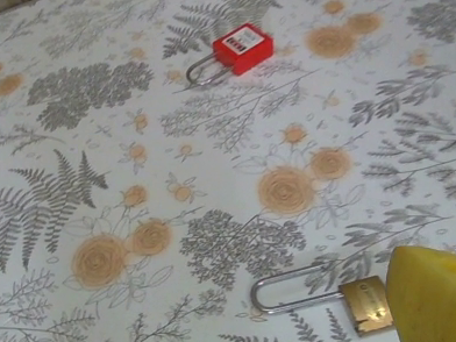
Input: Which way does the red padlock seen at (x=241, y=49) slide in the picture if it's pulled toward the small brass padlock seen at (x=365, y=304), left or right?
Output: Right
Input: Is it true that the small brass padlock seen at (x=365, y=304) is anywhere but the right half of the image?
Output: No
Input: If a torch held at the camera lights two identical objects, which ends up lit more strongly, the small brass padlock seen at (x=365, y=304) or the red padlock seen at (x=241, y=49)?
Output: The small brass padlock
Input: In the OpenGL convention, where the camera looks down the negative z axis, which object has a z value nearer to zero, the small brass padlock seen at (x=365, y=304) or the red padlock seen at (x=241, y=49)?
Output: The small brass padlock
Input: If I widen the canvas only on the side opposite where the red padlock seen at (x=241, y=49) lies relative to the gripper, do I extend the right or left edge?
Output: Left
